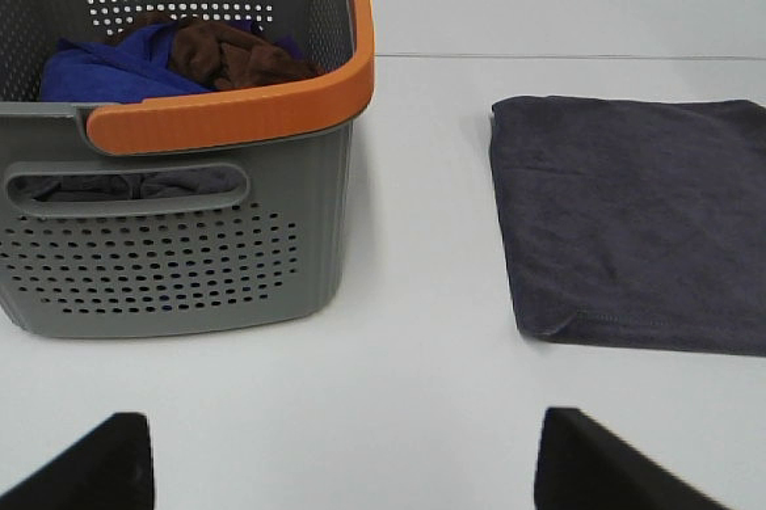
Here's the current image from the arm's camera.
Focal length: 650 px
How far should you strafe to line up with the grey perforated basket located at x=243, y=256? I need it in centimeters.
left: 5.6 cm
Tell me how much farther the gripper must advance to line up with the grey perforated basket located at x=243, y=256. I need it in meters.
0.269 m
